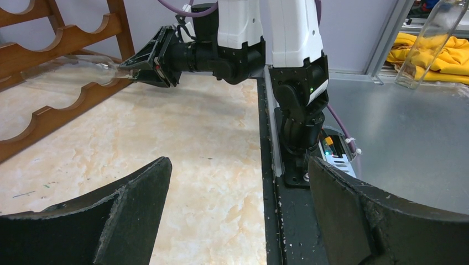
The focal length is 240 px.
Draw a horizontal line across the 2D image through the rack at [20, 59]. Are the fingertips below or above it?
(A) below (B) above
A
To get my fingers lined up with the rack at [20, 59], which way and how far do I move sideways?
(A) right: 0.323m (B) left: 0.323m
B
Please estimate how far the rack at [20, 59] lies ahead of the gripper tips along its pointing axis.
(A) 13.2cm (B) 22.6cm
B
